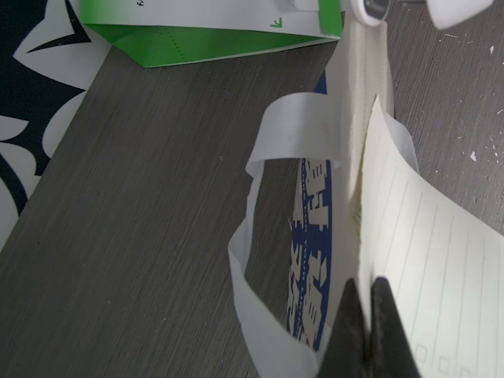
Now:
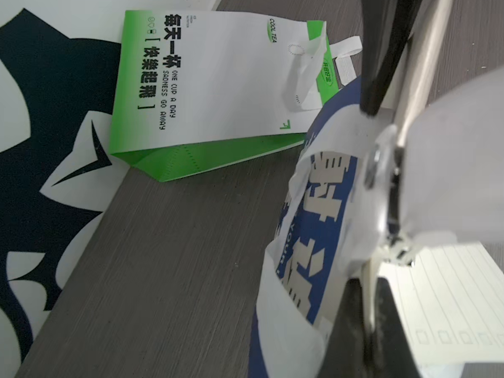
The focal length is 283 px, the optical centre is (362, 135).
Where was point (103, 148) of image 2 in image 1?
[79, 21]
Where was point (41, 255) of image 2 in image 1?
[25, 123]
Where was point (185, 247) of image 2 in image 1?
[170, 136]
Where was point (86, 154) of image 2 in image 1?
[61, 24]
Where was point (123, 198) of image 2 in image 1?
[105, 80]
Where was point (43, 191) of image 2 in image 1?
[17, 57]
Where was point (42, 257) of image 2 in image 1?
[25, 124]
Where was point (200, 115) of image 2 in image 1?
out of view
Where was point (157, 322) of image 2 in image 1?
[144, 199]
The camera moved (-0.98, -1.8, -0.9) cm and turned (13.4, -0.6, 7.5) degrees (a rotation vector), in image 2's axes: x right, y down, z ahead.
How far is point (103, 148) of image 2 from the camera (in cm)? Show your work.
Same point in image 1: (79, 21)
Lens distortion: small, but non-square pixels can throw off triangulation
Depth by eye ≈ 39.5 cm
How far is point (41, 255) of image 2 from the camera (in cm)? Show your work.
Same point in image 1: (25, 123)
Lens distortion: small, but non-square pixels can throw off triangulation
Depth by eye ≈ 34.5 cm
